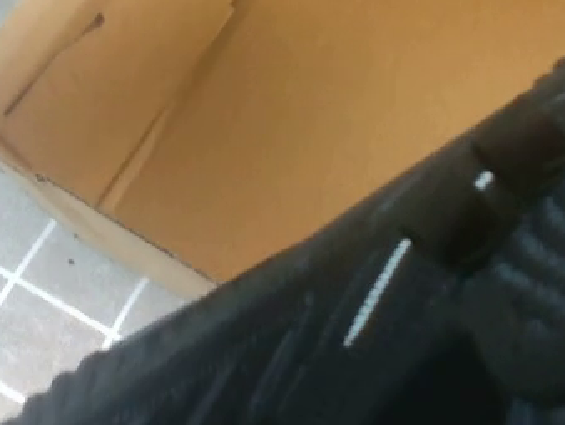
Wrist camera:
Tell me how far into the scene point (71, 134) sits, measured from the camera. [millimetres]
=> 367 millimetres
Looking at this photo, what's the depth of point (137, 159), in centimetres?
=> 42.5 centimetres
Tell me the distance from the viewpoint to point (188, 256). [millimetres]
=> 414 millimetres
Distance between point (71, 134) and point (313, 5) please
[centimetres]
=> 13.2 centimetres
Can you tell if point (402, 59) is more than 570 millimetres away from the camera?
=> no
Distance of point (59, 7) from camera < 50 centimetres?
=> yes
